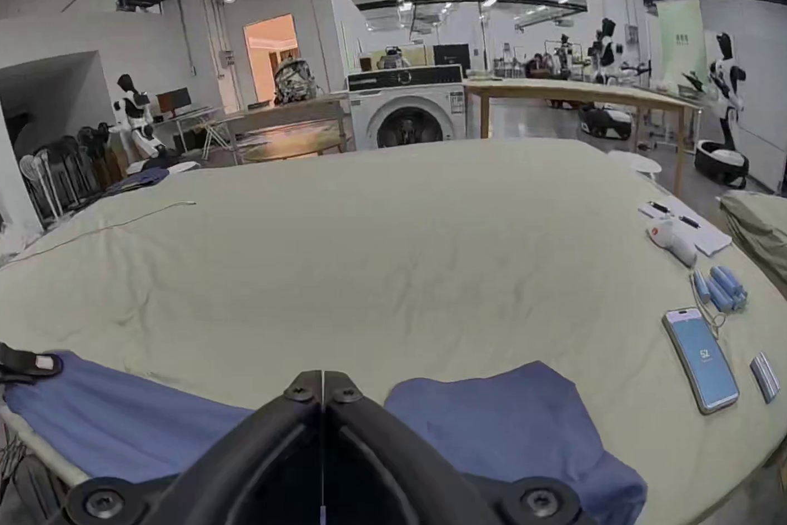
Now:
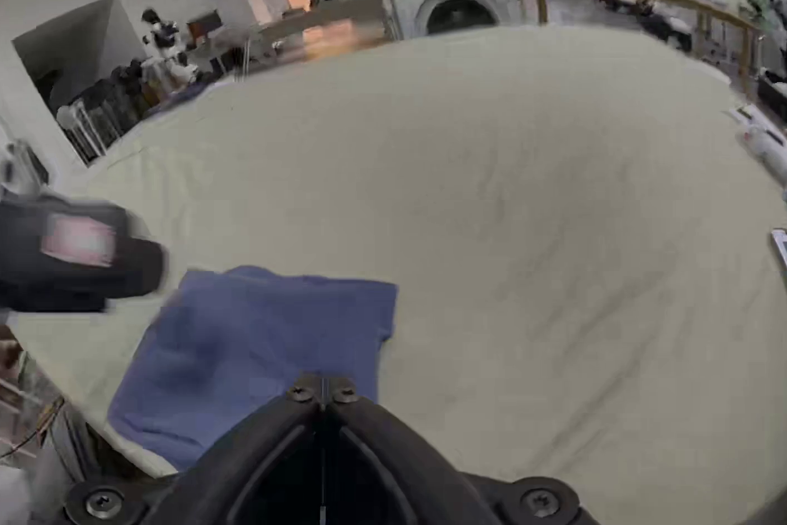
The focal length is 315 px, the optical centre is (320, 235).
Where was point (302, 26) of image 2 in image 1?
[265, 123]
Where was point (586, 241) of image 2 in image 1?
[481, 344]
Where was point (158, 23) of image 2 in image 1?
[131, 90]
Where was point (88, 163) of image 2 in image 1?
[43, 220]
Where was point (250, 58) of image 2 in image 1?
[211, 141]
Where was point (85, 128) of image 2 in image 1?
[44, 182]
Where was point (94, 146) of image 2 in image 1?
[51, 204]
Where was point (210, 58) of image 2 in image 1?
[174, 134]
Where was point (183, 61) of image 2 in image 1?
[148, 133]
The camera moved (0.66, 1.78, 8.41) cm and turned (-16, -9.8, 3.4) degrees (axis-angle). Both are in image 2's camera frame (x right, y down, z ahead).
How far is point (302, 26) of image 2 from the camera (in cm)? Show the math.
Match in image 1: (265, 123)
Lens distortion: too large to triangulate
Estimated depth ≈ 148.8 cm
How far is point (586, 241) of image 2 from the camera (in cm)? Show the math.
Match in image 1: (481, 344)
Lens distortion: too large to triangulate
Estimated depth ≈ 20.3 cm
